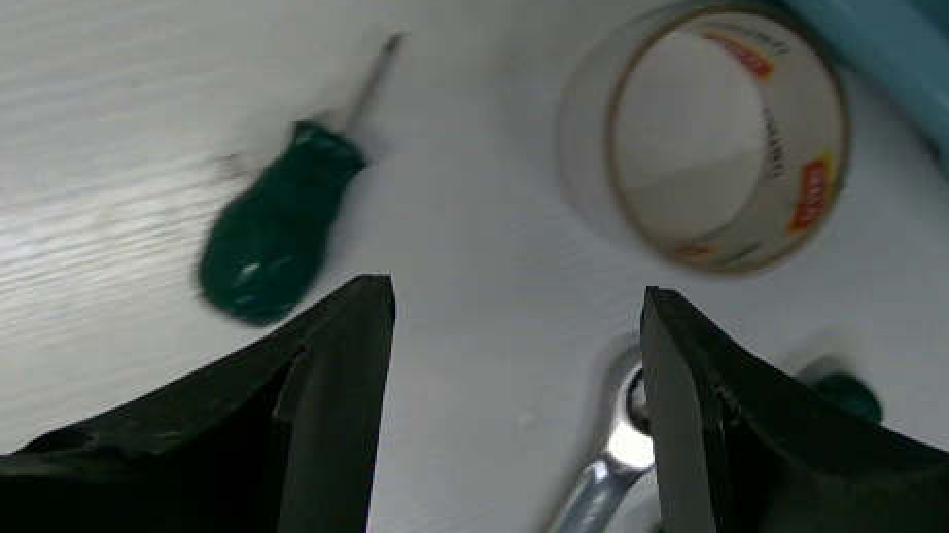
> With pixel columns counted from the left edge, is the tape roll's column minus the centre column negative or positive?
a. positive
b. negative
a
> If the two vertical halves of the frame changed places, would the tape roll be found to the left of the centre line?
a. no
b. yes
b
